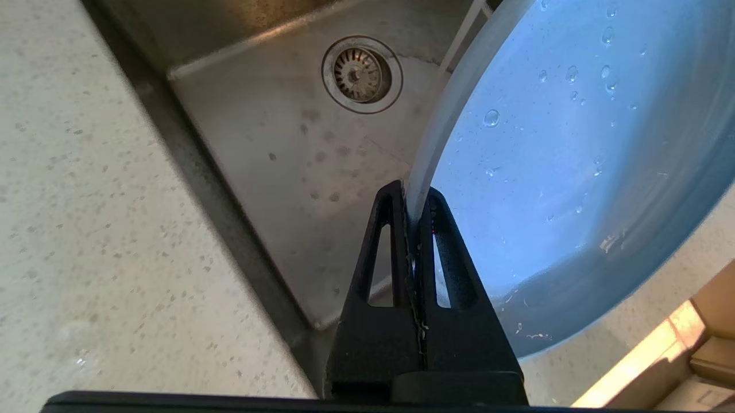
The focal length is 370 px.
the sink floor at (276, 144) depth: 19.5 in
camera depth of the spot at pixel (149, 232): 9.8 in
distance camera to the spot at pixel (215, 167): 18.4 in
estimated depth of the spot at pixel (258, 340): 10.2 in
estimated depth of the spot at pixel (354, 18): 21.7 in
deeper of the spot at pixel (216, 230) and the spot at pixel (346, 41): The spot at pixel (346, 41)
